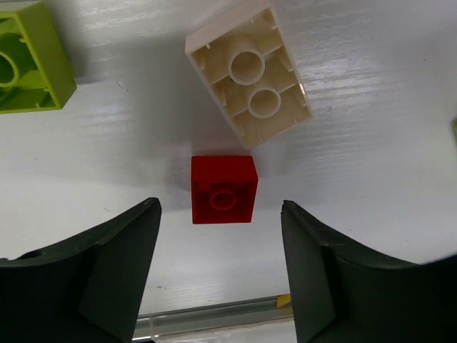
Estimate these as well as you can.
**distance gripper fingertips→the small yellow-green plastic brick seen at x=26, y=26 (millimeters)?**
105 mm

